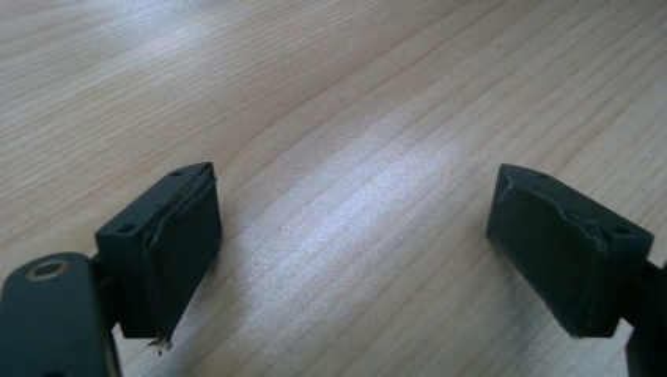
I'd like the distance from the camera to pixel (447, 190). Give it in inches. Around 4.3in.
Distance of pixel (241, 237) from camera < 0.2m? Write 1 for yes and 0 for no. 1
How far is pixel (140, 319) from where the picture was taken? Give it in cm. Close to 6.2cm.
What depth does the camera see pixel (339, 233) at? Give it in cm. Close to 10.3cm.
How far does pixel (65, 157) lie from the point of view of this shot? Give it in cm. I'd say 11.2cm.
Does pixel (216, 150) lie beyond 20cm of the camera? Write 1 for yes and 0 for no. 0
